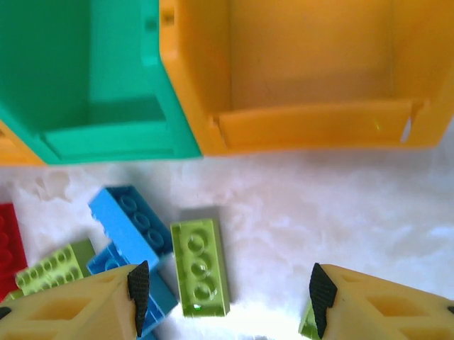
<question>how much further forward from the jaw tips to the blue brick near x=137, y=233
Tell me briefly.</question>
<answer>About 7.5 cm.</answer>
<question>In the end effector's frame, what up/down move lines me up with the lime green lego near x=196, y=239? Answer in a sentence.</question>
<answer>The up/down move of the end effector in its own frame that lines it up with the lime green lego near x=196, y=239 is 5.1 cm down.</answer>
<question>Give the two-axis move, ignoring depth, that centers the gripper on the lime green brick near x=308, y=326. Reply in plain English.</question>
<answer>4.9 cm to the right and 8.4 cm down in the gripper's own frame.</answer>
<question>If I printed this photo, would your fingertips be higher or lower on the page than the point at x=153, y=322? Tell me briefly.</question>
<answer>In the photo, the fingertips appear higher than the point at x=153, y=322.</answer>
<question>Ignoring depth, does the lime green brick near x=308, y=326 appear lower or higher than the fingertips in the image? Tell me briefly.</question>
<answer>In the image, the lime green brick near x=308, y=326 appears lower than the fingertips.</answer>
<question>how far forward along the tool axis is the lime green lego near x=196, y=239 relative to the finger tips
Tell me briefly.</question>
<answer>8.3 cm along the approach axis.</answer>
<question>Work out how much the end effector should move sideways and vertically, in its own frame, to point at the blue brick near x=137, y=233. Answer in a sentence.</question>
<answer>The alignment correction needed for the blue brick near x=137, y=233 in the tool frame is 5.7 cm to the left and 4.0 cm down.</answer>
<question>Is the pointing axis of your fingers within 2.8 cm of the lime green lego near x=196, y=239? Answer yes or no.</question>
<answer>no</answer>
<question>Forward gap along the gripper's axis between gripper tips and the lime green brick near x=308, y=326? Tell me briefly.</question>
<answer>4.2 cm more.</answer>
